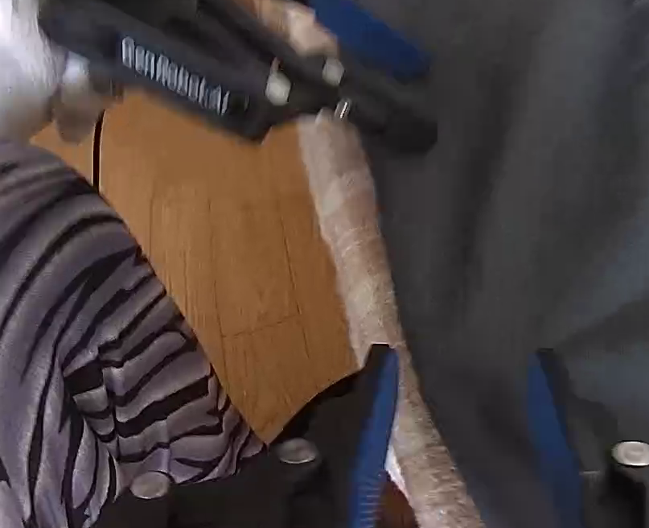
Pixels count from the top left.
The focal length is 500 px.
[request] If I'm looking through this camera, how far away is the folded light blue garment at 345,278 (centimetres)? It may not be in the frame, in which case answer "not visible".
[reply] not visible
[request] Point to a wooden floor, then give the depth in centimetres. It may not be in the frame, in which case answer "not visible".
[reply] 226,235, 75.0 cm
